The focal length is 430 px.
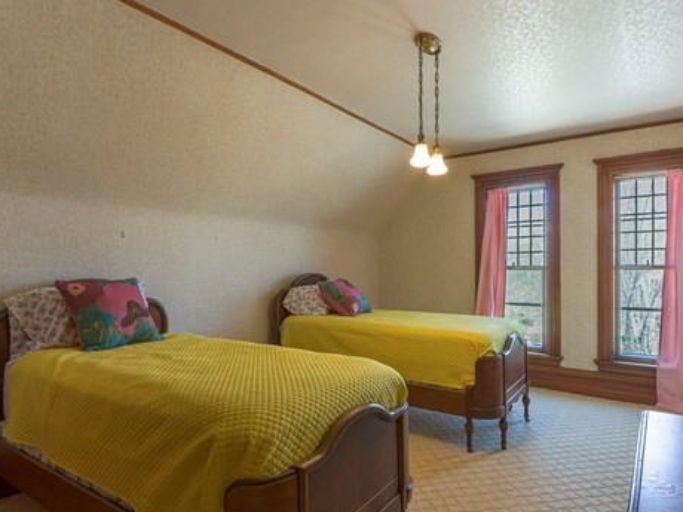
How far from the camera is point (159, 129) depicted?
9.41ft

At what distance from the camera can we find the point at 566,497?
90.0 inches

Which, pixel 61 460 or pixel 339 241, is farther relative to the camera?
pixel 339 241

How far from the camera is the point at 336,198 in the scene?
4631mm

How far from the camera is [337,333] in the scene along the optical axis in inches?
141

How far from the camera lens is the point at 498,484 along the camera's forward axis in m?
2.45

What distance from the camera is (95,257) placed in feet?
9.61

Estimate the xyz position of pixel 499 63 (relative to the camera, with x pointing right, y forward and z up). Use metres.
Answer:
(1.05, 2.87, 1.27)

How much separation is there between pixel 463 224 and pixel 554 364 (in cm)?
182

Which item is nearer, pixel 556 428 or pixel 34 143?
pixel 34 143

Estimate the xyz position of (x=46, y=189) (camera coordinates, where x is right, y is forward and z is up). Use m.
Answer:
(-1.82, 2.70, 0.41)

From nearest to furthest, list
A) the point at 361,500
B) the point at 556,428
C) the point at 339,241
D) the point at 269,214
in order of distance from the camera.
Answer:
the point at 361,500, the point at 556,428, the point at 269,214, the point at 339,241

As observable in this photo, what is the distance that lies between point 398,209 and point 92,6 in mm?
3984

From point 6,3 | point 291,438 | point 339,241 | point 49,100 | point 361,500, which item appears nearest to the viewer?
point 291,438

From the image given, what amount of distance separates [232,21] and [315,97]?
3.53ft

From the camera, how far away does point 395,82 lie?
3.19 meters

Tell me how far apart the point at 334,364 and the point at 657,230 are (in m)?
3.78

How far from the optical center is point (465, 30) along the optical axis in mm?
2489

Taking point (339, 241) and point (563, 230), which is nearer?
point (563, 230)

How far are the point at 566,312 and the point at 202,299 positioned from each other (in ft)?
11.7

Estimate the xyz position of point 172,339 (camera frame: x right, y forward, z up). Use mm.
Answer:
(-1065, 2691, -532)

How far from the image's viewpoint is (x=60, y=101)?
241cm

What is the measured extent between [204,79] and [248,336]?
2.22m
